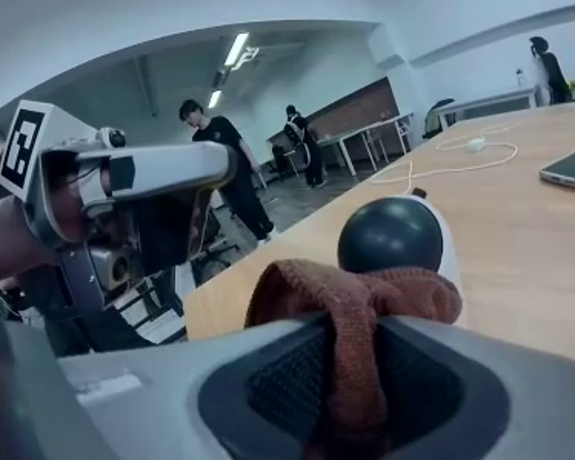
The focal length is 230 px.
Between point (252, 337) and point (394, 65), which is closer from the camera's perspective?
point (252, 337)

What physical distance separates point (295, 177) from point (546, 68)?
5241 mm

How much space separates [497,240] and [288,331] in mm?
224

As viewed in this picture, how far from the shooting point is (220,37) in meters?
1.771

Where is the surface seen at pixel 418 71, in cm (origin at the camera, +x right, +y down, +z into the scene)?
(171.2, -221.8, 239.3)

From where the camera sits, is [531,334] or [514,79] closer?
[531,334]

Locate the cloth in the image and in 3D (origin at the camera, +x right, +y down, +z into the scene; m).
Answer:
[349, 308], at (0.025, 0.035, 0.097)

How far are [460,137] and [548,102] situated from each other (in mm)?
2346

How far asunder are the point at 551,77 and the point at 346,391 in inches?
104.26

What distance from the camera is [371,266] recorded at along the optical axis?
0.108m

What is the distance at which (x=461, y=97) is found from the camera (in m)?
2.128

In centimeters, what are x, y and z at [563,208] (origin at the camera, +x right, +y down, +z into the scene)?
(29.0, -1.2, 13.5)

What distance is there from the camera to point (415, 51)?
85.93 inches

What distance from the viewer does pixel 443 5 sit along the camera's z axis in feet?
5.027

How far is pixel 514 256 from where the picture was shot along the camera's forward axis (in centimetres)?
14.5

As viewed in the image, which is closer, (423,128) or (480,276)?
(480,276)

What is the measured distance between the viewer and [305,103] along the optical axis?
15.295 ft

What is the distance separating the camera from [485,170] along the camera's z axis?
301mm
